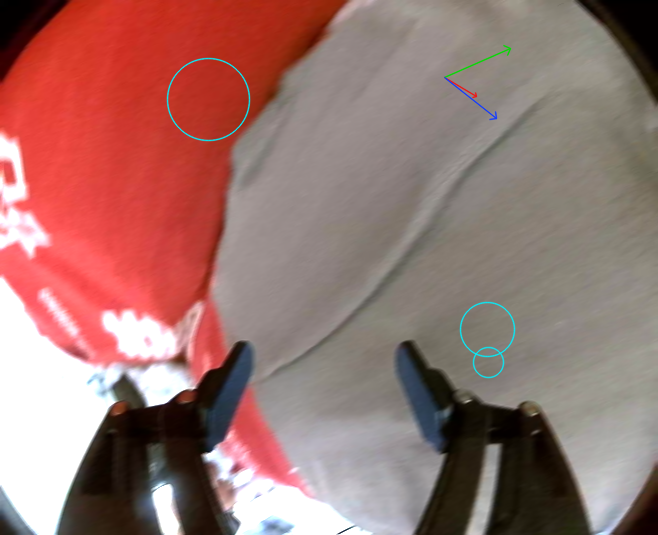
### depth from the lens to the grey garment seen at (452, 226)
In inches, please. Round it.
about 5 inches

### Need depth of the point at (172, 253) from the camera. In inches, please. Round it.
about 13 inches

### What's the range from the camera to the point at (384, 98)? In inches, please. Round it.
about 5 inches

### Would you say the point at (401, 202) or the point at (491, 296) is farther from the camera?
the point at (401, 202)

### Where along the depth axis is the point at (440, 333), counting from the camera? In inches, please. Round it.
about 5 inches

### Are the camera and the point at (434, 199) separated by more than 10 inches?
no

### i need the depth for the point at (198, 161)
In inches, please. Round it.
about 9 inches

